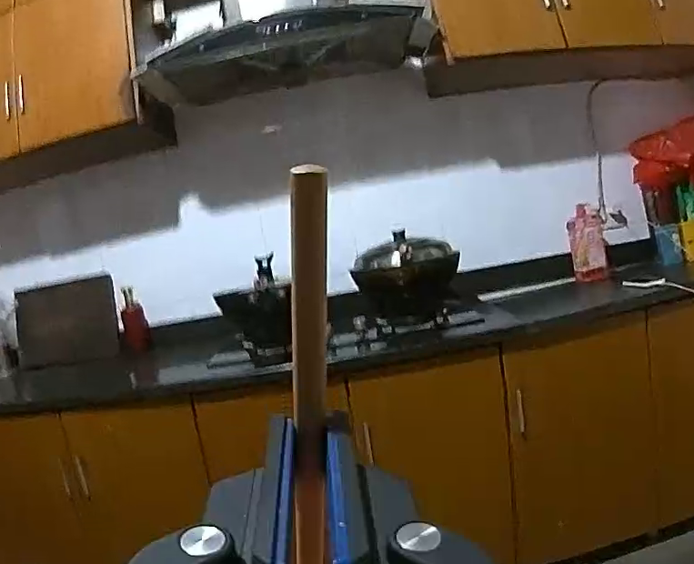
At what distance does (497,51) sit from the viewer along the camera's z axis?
148.9cm

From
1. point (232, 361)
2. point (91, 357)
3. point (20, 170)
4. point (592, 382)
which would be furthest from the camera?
point (91, 357)

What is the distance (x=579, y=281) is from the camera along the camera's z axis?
173.6 centimetres

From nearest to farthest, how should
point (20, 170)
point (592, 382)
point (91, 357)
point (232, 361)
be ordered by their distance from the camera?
point (592, 382) < point (232, 361) < point (20, 170) < point (91, 357)

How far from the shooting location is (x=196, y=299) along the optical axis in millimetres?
1872

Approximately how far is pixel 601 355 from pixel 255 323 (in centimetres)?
92.7

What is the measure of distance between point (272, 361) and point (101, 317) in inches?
32.24

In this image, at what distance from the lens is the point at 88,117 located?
4.880 ft

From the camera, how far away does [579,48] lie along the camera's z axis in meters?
1.504

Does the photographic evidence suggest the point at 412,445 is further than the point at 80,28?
No

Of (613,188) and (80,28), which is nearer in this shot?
(80,28)

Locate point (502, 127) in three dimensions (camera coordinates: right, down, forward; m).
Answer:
(0.545, -0.535, 1.858)

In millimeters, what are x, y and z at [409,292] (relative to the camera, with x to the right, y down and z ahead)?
(173, 28, 1542)

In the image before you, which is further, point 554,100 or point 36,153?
point 554,100

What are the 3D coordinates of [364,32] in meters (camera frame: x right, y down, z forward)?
(0.057, -0.710, 1.491)

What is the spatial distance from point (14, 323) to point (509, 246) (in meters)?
1.803

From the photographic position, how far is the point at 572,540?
134.2cm

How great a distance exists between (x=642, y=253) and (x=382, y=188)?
0.980 meters

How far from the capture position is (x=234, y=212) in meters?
1.867

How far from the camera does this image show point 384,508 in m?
0.089

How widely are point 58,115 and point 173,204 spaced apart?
523 millimetres

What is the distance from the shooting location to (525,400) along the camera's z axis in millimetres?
1317
